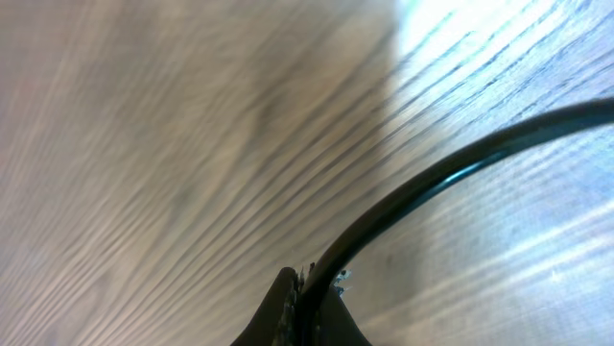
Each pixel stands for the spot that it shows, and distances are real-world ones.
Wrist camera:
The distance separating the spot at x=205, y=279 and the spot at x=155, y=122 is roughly 4.0in.
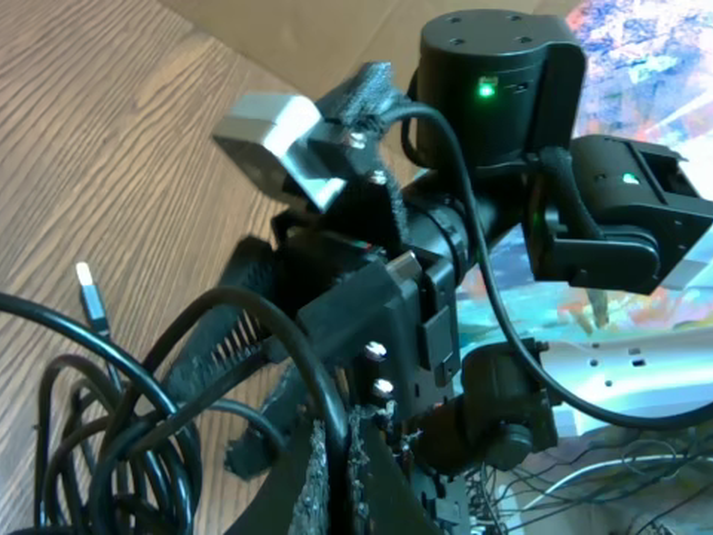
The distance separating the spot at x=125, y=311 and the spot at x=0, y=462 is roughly 5.4in.
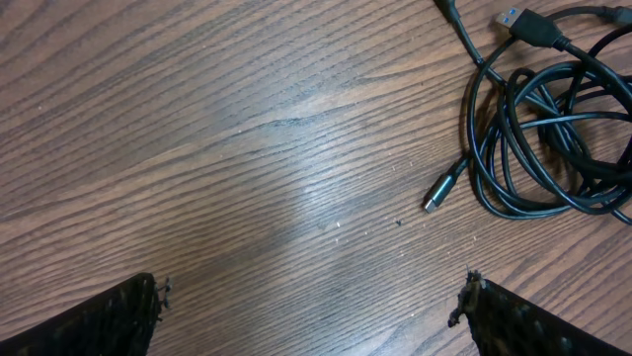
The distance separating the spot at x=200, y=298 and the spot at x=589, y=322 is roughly 10.9in.
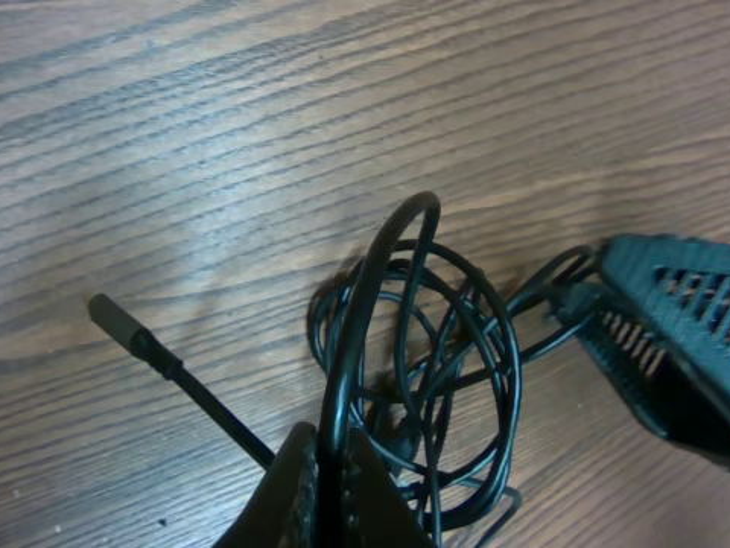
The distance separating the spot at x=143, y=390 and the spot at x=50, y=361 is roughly 1.5in.
